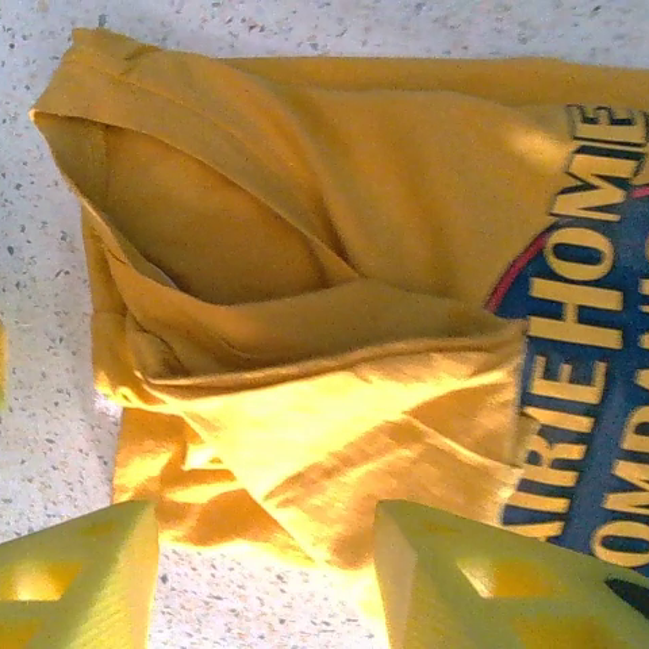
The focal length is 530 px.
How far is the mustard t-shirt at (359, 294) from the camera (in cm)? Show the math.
Real size ≈ 19.4 cm
Edge pixels: (359, 58), (359, 587)
Apparent size = 587 - 58 = 529 px
Distance = focal length × real size / apparent size = 530 × 19.4 / 529 = 19.4 cm
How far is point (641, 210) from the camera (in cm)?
17.3
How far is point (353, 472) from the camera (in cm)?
16.9
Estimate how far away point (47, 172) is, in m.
0.229
